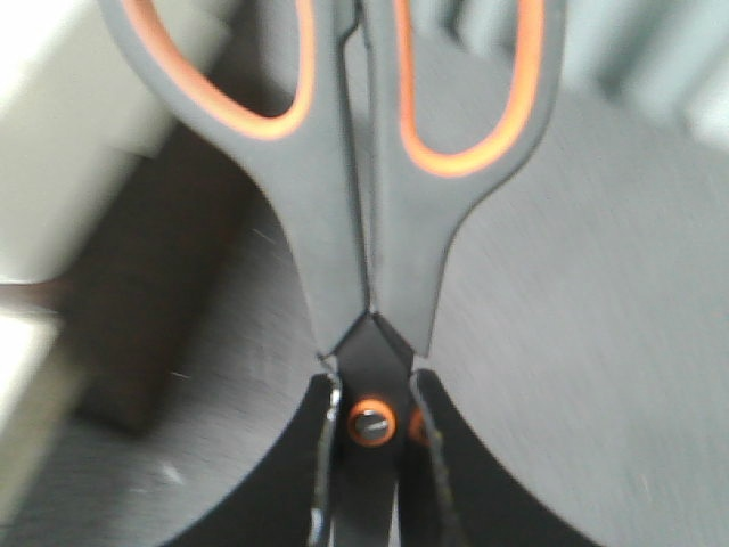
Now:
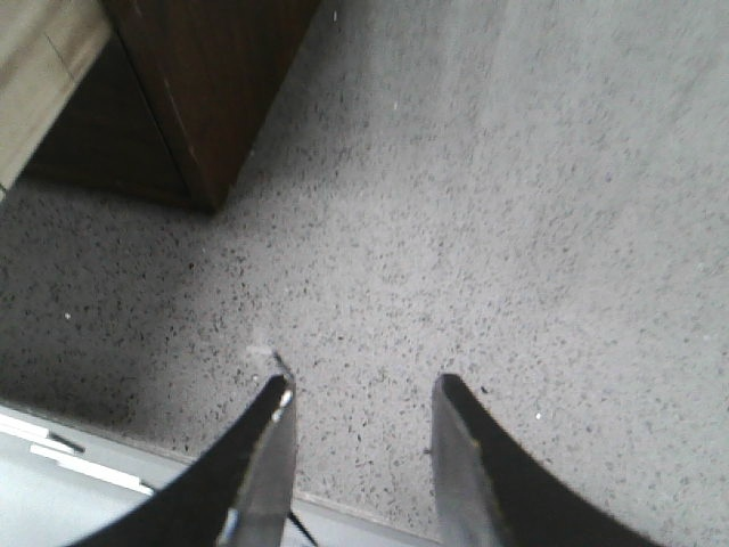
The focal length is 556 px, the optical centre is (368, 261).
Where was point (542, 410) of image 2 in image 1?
out of view
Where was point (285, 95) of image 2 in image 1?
[209, 315]
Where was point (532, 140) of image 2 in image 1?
hidden
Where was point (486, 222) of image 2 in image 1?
hidden
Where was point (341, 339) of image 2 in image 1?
out of view
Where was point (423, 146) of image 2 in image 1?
hidden
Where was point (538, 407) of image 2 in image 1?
out of view
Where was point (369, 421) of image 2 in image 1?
out of view
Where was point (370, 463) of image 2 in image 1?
out of view
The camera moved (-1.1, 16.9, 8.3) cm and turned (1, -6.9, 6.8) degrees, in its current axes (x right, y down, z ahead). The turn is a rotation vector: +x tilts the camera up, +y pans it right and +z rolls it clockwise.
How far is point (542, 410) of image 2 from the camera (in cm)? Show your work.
Same point in image 1: out of view, so can't triangulate
Depth ≈ 25.7 cm
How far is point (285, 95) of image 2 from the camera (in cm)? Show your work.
Same point in image 1: (209, 315)
Lens distortion: small
With the camera's turn undone = (209, 315) rotated by (-1, 6.9, -6.8) degrees = (287, 337)
Shift in y = 337 - 95 = 242 px
Pixels from centre = 337 - 261 = 76 px
Depth = (focal length * move down - pixels from centre * move ahead) / shift = (556 * 16.9 - 76 * 8.3) / 242 = (9396.4 - 630.8) / 242 = 8765.6 / 242 = 36.2 cm
